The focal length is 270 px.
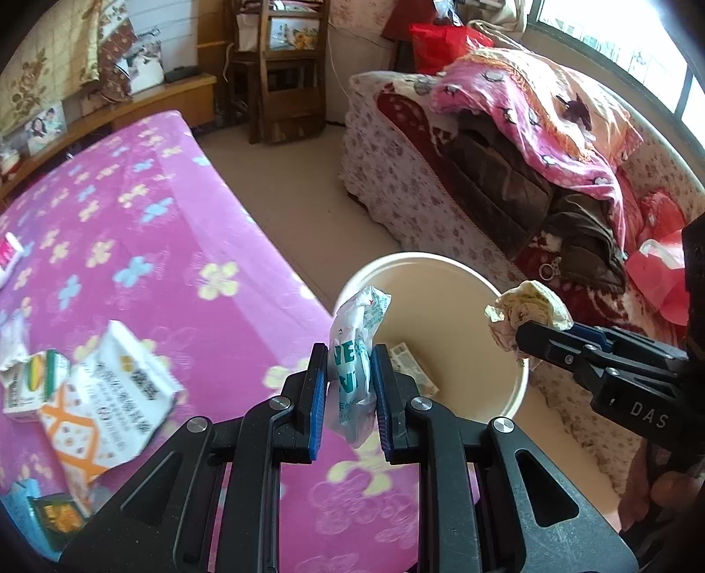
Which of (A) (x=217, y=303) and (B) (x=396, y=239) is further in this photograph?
(B) (x=396, y=239)

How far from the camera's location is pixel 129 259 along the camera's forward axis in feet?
0.664

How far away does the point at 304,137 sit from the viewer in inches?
51.47

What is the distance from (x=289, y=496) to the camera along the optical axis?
0.124 metres

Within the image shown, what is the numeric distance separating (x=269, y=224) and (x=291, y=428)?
886 millimetres

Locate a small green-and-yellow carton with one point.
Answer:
(31, 388)

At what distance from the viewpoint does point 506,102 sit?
1.246 feet

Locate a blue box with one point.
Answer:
[35, 527]

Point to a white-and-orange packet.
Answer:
(110, 397)

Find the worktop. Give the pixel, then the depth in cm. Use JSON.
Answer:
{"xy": [185, 247], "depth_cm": 22.1}

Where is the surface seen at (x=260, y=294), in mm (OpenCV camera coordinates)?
(-69, 4, 205)

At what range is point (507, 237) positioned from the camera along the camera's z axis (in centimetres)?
48.1

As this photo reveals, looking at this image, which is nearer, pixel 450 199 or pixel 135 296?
pixel 135 296

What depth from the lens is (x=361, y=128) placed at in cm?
74.4

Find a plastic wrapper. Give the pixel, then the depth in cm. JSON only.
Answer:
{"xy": [357, 353], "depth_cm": 10.0}

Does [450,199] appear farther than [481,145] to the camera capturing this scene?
Yes

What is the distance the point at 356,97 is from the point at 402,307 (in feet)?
2.167

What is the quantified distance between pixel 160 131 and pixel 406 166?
613 millimetres

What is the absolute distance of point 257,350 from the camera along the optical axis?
7.03 inches

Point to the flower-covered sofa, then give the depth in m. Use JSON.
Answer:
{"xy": [406, 199], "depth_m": 0.743}

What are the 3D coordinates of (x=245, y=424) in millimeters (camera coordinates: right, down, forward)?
(-30, 39, 67)

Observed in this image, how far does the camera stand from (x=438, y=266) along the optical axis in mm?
380

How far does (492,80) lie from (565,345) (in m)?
0.580
